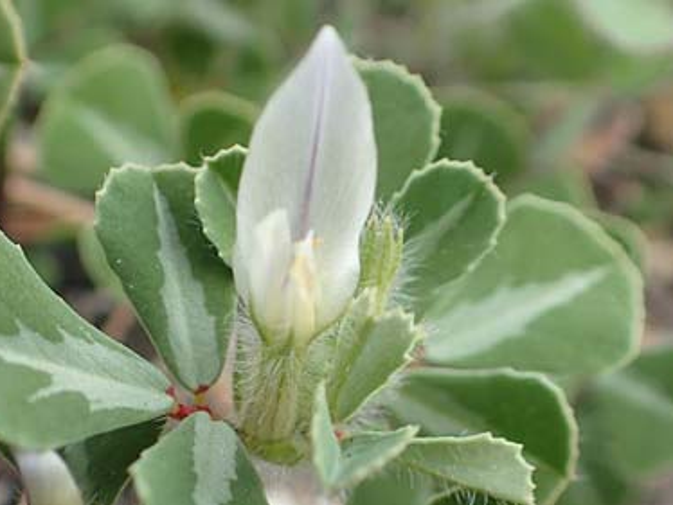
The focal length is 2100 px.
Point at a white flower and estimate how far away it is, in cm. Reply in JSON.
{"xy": [306, 196], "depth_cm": 9.6}
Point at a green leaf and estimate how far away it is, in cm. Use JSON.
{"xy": [22, 345], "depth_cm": 9.6}
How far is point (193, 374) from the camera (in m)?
0.105
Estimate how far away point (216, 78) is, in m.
0.174
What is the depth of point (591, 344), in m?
0.119
